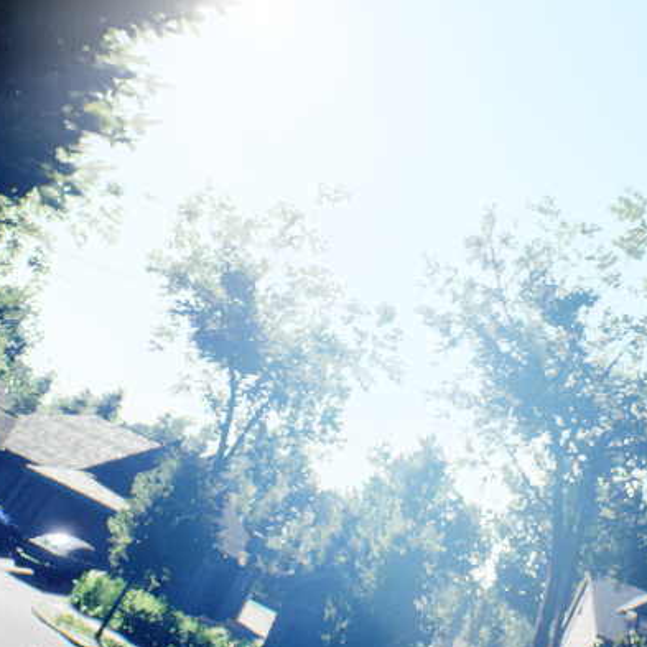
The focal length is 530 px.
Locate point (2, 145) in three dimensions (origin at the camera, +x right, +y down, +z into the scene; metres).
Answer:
(-3.26, -1.85, 6.10)

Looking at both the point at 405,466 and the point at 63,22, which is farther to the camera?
the point at 405,466

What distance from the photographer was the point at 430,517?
56.5 metres

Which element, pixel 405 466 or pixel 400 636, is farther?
pixel 405 466

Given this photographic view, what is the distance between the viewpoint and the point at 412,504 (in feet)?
199

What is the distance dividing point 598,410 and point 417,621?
405 inches

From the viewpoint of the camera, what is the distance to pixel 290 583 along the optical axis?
92.0 feet

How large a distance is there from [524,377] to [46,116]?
20.6m

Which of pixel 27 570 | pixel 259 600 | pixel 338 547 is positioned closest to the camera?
pixel 27 570

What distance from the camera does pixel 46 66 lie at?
6.30 m

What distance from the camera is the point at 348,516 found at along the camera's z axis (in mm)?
71933

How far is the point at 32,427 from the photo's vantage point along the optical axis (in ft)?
126

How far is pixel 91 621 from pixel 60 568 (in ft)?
12.9

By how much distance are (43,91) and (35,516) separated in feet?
108

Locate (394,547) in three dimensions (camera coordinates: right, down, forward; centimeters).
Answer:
(226, 677, 1565)

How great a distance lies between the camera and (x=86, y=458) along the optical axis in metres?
36.0

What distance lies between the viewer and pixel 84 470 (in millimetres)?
33588

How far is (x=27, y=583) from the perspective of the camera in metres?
21.0

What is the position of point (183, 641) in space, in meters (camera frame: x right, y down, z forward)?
(-4.68, 11.18, 19.33)

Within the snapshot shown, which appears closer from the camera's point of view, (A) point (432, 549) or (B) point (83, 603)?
(A) point (432, 549)

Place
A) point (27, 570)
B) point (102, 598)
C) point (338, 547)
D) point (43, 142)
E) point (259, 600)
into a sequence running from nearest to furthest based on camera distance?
1. point (43, 142)
2. point (102, 598)
3. point (27, 570)
4. point (259, 600)
5. point (338, 547)

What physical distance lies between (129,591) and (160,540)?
2.55 metres

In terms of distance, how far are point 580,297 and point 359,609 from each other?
43.6ft
